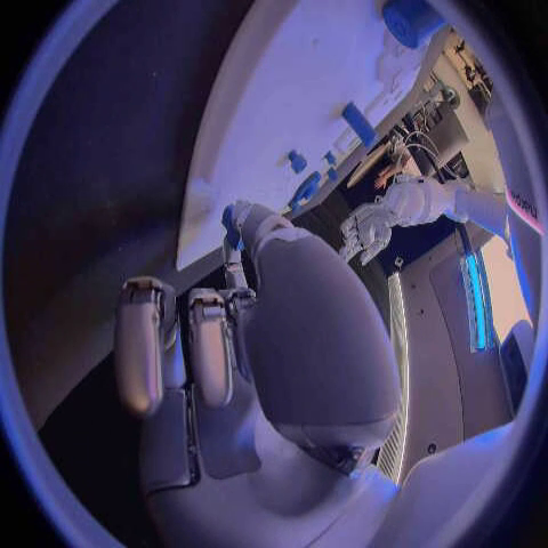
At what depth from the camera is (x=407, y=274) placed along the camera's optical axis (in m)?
1.930

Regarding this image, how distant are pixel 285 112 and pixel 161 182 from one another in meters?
0.084

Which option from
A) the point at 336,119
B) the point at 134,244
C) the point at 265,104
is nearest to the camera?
the point at 265,104

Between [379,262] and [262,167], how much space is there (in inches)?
110.17

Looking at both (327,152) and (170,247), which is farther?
(327,152)

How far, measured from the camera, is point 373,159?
3.790ft

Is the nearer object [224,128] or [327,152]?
[224,128]

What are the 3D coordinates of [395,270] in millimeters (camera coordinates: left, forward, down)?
(-2169, 2117, -51)

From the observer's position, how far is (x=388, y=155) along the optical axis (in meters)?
1.128

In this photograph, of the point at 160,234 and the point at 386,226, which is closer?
the point at 160,234

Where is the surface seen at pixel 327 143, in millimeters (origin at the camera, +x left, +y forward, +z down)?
(-76, 166, -137)

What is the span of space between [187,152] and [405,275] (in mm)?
2958

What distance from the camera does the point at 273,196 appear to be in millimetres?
204

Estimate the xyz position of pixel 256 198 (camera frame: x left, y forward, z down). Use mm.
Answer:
(15, 166, -69)

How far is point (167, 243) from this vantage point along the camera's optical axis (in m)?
0.123

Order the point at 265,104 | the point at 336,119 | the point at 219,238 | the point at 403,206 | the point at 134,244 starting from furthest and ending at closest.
the point at 403,206 → the point at 219,238 → the point at 336,119 → the point at 134,244 → the point at 265,104

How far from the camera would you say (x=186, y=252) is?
0.153 m

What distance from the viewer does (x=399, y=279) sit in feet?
6.599

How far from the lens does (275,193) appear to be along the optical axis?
19.9cm

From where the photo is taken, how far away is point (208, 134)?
2.58 inches

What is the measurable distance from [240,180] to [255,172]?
1.5cm

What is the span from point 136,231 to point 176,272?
108 millimetres

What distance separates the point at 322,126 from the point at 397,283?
2.764 metres
